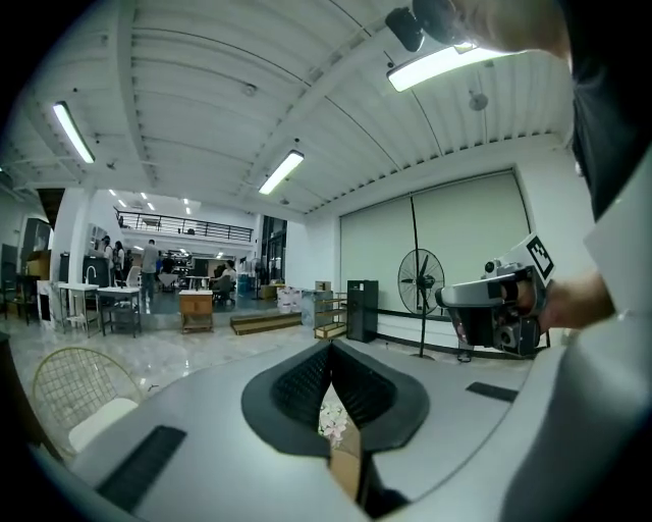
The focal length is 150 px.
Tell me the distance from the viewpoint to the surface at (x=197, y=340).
about 1.93 m
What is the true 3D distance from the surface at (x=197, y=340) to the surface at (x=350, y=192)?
about 4.04 m
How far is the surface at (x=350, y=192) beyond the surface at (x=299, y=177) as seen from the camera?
about 0.51 m
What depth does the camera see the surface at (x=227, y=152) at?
about 1.76 m
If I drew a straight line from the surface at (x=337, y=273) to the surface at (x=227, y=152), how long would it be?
about 3.13 m
